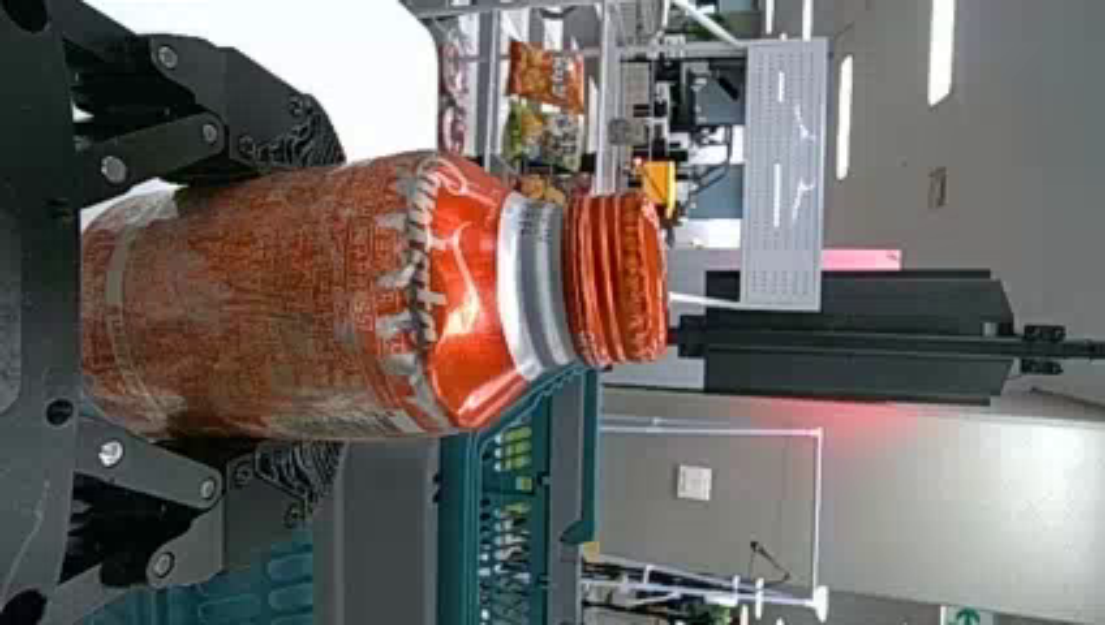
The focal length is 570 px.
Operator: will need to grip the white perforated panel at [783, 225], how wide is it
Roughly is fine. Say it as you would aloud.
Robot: one hundred eighty-three millimetres
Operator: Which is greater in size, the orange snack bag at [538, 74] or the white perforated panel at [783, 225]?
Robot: the white perforated panel
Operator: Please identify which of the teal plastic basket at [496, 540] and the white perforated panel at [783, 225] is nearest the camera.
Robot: the teal plastic basket
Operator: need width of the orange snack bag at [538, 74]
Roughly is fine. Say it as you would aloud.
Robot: one hundred twenty-three millimetres
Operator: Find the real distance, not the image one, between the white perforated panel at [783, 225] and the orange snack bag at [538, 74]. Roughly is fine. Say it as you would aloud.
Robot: seven hundred forty-six millimetres
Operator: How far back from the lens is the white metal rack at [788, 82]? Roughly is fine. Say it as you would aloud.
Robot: one thousand four hundred twenty-nine millimetres
